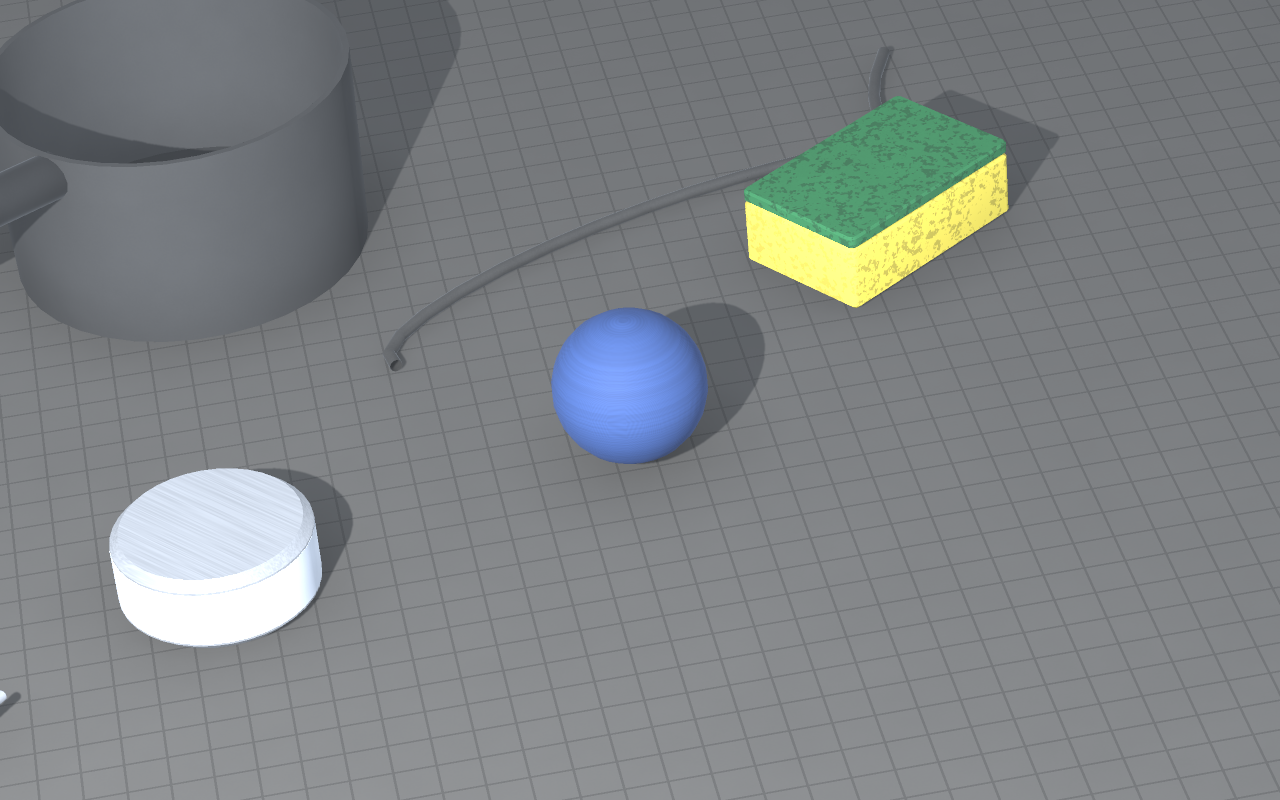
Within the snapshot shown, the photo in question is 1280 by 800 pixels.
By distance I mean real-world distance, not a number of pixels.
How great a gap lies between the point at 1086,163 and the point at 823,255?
16.1 centimetres

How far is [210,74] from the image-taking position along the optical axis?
2.04 meters

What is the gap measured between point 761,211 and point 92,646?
37.8 cm

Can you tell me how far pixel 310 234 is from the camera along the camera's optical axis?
6.323 ft

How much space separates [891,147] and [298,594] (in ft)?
1.24

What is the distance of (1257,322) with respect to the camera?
73.57 inches

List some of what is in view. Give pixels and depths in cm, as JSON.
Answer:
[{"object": "ball", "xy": [629, 385], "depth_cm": 177.6}]

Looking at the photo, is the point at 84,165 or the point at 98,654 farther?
the point at 84,165

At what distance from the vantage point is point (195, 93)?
2.04m

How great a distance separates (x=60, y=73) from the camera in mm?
2006

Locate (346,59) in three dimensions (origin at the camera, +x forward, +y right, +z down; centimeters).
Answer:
(193.3, -13.4, -15.5)

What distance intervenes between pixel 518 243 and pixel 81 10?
23.6 cm

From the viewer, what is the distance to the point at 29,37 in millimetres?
1983

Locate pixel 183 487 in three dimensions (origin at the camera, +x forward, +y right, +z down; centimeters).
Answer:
(177.2, -19.0, 3.6)

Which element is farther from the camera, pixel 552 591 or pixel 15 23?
pixel 15 23

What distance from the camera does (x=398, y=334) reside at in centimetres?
190.6

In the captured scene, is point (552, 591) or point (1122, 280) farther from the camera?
point (1122, 280)

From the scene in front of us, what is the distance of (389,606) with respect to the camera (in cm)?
175.1
